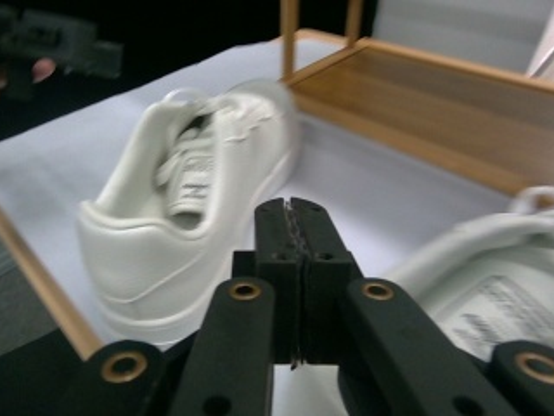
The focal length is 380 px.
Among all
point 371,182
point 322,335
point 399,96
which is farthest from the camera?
point 399,96

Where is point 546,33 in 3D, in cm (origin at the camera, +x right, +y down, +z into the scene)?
(103.2, -66.9, 150.0)

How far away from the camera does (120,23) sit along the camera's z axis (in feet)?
3.350

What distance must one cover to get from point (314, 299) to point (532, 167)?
1.112 feet

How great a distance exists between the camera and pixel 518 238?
0.168 meters

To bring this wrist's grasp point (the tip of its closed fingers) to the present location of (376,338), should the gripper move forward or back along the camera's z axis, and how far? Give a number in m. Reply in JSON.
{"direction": "back", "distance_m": 0.052}

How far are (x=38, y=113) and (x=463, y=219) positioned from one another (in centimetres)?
107.8

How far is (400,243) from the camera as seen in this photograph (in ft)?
0.929

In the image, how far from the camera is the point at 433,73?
0.483 metres

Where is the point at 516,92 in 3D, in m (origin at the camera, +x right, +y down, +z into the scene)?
(0.270, -0.130, 0.439)

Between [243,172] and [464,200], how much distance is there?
0.187 meters

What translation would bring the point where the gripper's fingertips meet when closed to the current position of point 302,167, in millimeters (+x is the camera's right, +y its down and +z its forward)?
(21, -47, 241)

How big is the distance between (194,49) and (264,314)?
1301 mm

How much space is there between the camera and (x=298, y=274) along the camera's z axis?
0.081 meters

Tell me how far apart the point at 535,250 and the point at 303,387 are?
132mm

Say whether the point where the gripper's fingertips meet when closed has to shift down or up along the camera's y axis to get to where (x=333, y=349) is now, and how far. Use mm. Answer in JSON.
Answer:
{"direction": "down", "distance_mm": 22}

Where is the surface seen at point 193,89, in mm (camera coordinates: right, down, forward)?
(-109, -154, 481)

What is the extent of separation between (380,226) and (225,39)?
1.179 metres

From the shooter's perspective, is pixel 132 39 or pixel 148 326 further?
pixel 132 39

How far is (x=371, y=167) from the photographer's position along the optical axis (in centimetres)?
35.2

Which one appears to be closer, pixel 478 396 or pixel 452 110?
pixel 478 396

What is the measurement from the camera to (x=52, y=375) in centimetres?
28.9

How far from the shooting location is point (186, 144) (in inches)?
10.31

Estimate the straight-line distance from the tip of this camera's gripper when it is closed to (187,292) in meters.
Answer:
0.133

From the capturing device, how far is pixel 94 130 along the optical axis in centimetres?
41.3

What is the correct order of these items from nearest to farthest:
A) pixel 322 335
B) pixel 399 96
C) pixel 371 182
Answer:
pixel 322 335, pixel 371 182, pixel 399 96

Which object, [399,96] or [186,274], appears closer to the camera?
[186,274]
